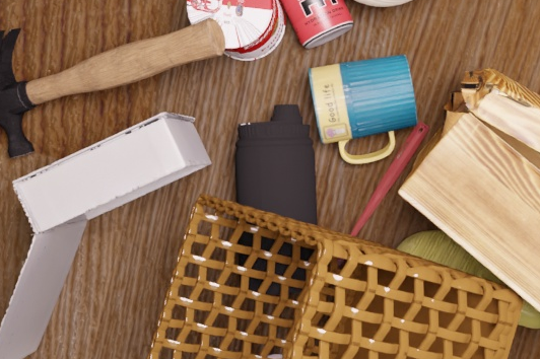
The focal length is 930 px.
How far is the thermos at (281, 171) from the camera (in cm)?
100.5
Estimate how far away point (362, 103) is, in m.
0.967
